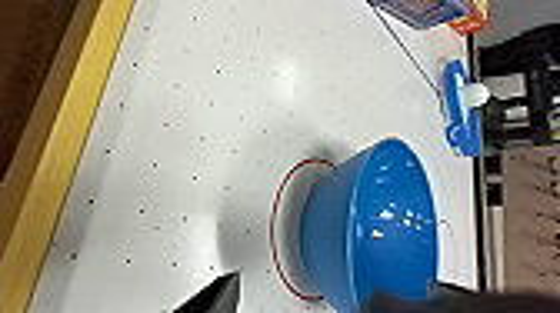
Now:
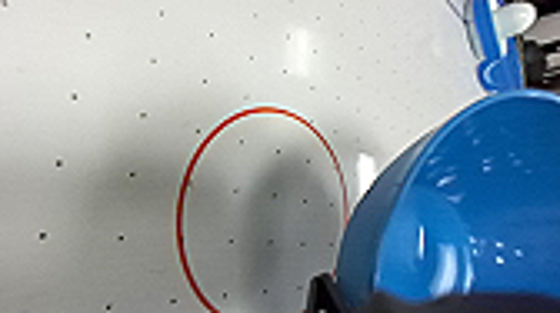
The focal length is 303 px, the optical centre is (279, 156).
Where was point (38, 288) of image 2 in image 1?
[221, 247]
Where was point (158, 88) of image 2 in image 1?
[273, 141]
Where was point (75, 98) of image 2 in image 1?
[239, 146]
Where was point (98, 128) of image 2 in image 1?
[248, 163]
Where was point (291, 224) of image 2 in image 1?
hidden
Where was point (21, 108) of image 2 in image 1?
[221, 151]
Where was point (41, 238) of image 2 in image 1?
[222, 221]
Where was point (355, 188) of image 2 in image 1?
hidden
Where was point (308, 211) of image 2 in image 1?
hidden
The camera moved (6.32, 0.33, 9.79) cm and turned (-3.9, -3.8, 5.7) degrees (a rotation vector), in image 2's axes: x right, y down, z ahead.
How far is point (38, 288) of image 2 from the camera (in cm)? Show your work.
Same point in image 1: (221, 247)
Lens distortion: small
Without the rotation = (221, 247) rotated by (3.9, 3.8, -5.7) degrees = (250, 228)
Shift in x = 250 - 38 = 212 px
Pixels from centre = 250 - 279 = -29 px
Depth = (focal length * move right - pixels from centre * move ahead) / shift = (303 * 6.32 - (-29) * 9.79) / 212 = (1914.96 - (-283.91)) / 212 = 2198.87 / 212 = 10.4 cm
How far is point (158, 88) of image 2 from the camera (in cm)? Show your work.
Same point in image 1: (273, 141)
Lens distortion: small
Without the rotation = (273, 141) rotated by (3.9, 3.8, -5.7) degrees = (291, 120)
Shift in x = 291 - 158 = 133 px
Pixels from centre = 291 - 279 = 12 px
Depth = (focal length * move right - pixels from centre * move ahead) / shift = (303 * 6.32 - 12 * 9.79) / 133 = (1914.96 - 117.48) / 133 = 1797.48 / 133 = 13.5 cm
